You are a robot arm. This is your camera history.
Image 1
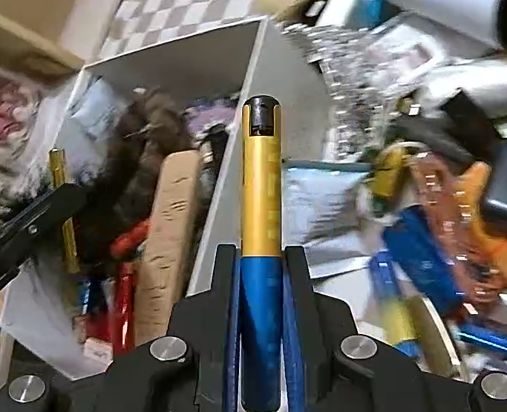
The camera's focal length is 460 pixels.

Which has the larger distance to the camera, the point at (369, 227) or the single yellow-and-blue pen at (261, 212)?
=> the point at (369, 227)
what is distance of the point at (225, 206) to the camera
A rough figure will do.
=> 30 cm
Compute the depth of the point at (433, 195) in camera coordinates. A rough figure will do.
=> 29 cm
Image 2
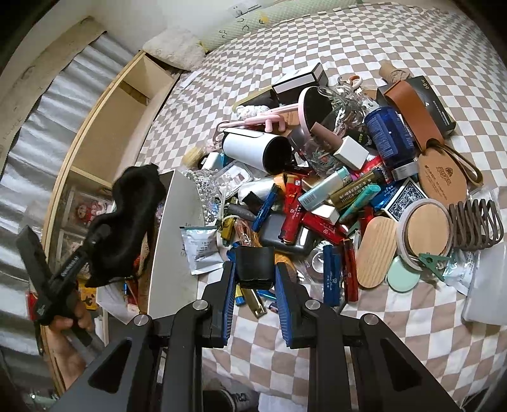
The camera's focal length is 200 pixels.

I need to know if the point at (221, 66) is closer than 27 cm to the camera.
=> no
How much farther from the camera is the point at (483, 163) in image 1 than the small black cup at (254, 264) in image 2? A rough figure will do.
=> 17 cm
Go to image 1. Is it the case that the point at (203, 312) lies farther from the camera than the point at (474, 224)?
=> no
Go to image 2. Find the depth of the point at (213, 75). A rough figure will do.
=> 63 cm
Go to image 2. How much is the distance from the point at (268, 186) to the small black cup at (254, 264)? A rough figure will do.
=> 21 cm
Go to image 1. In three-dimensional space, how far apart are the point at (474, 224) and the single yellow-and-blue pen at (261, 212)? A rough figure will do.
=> 21 cm
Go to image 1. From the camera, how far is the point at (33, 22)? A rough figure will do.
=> 82 cm
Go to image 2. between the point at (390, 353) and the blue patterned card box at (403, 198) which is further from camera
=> the blue patterned card box at (403, 198)
